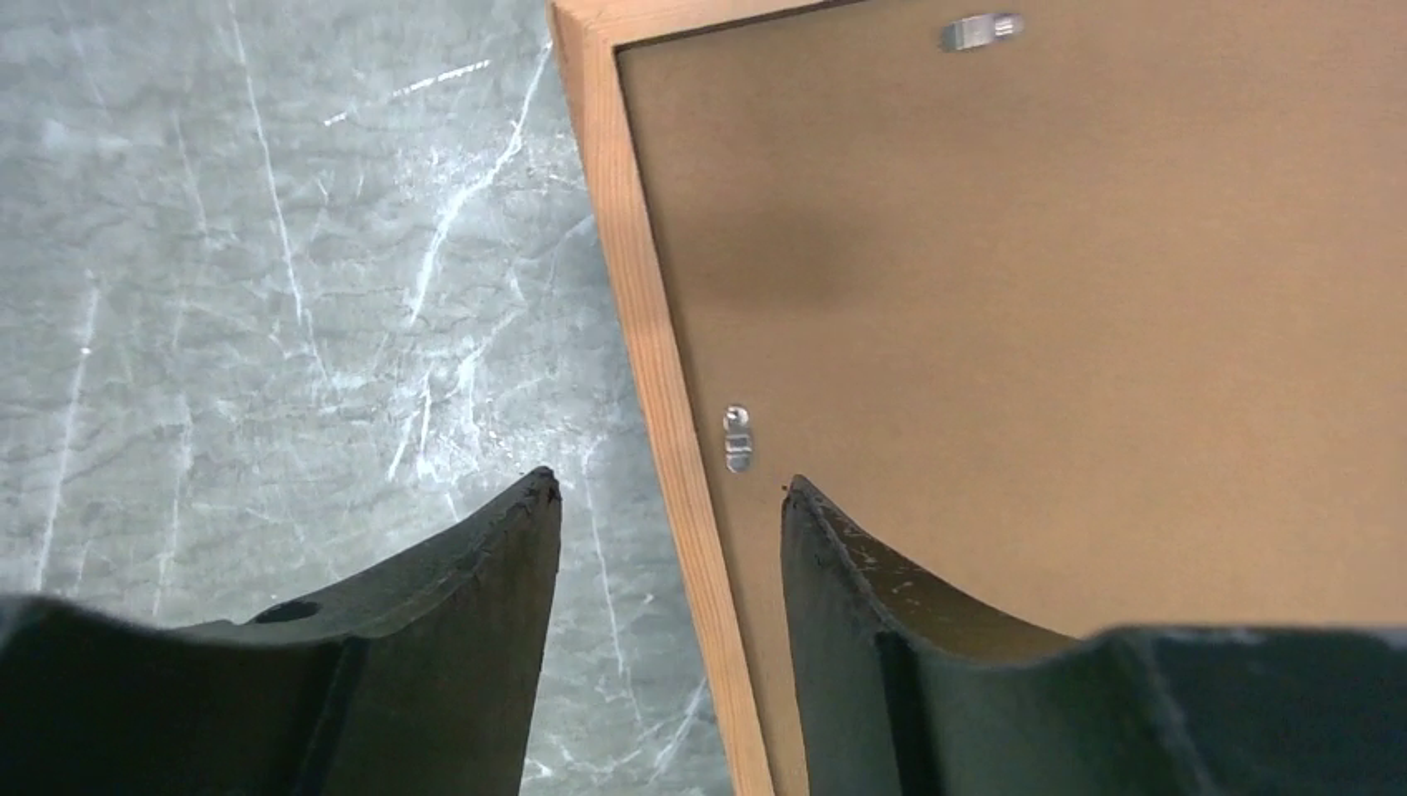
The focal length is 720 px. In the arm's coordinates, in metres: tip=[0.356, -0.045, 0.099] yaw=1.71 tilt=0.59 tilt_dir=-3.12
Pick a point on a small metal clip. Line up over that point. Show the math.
Small metal clip: at (735, 418)
Spot straight below the gripper: (664, 386)
Error right in the picture ≈ 0.023 m
Error up in the picture ≈ -0.013 m
Picture right, in the arm's axes = (cos(yaw), sin(yaw)) = (cos(1.71), sin(1.71)) = (-0.139, 0.990)
Picture up, in the arm's axes = (-sin(yaw), cos(yaw)) = (-0.990, -0.139)
Move = error right · picture right + error up · picture up = 0.023 · (-0.139, 0.990) + (-0.013) · (-0.990, -0.139) = (0.010, 0.025) m
Goal = tip + move = (0.356, -0.045) + (0.010, 0.025) = (0.366, -0.020) m
Length of the move = √(0.010² + 0.025²) = 0.027 m
Lined up before moving (within 0.02 m)? 0.027 ≥ 0.02, so no
